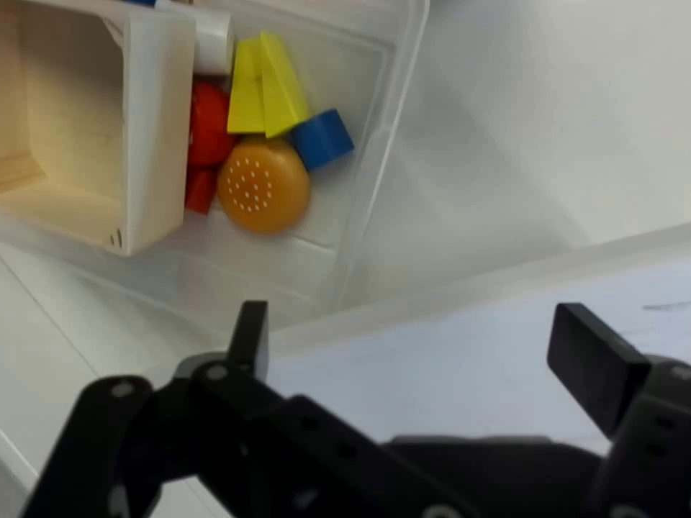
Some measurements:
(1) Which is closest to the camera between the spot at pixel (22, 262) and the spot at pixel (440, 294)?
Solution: The spot at pixel (440, 294)
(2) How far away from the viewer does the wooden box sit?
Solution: 0.307 metres
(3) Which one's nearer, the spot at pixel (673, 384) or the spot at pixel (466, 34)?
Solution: The spot at pixel (673, 384)
